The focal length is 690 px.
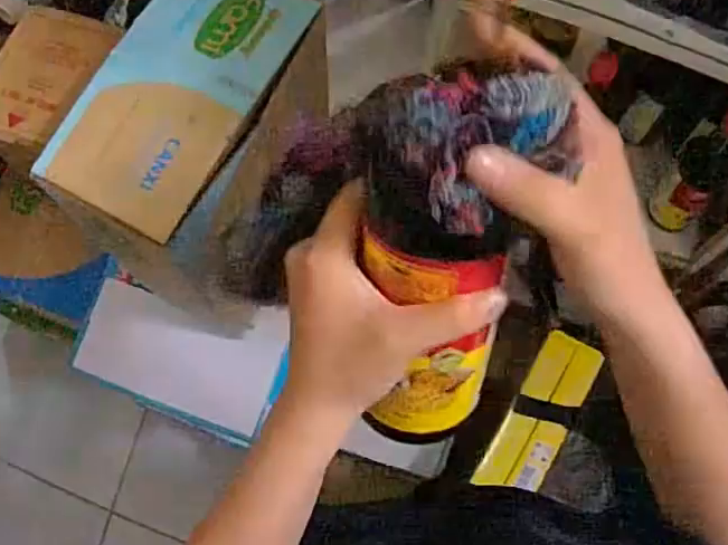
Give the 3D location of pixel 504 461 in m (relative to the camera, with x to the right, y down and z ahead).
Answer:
(0.170, 0.230, 0.802)

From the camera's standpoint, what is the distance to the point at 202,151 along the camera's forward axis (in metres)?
0.50

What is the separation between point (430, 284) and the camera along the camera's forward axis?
0.28 meters

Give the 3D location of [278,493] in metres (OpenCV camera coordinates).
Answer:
(-0.040, 0.104, 0.309)

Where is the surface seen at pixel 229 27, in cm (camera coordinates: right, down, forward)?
(-11.1, -20.1, 53.2)

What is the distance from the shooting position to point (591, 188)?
248 mm

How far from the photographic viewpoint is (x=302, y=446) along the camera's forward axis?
30.2 cm

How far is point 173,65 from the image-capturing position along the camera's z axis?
520 millimetres

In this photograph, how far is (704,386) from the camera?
0.27 metres

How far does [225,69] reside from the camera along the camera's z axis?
1.705 feet

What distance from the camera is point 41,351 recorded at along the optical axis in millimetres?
1322

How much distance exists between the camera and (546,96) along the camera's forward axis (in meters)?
0.23
